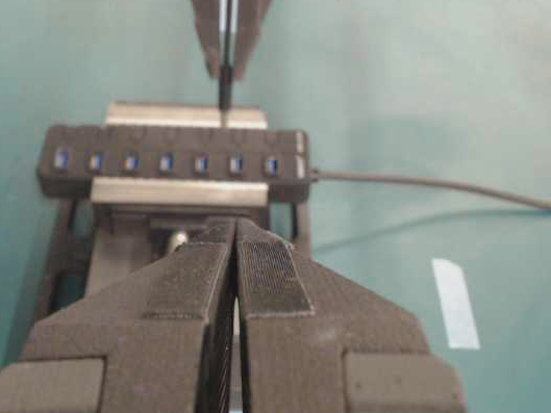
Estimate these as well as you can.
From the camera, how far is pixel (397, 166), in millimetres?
Approximately 450 mm
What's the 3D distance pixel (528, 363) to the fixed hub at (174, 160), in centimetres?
Approximately 22.6 cm
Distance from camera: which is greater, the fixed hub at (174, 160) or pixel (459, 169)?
Pixel (459, 169)
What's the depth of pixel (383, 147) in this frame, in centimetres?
Approximately 46.0 cm
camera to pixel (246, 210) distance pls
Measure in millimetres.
Approximately 360 mm
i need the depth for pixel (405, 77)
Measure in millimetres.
Approximately 506 mm
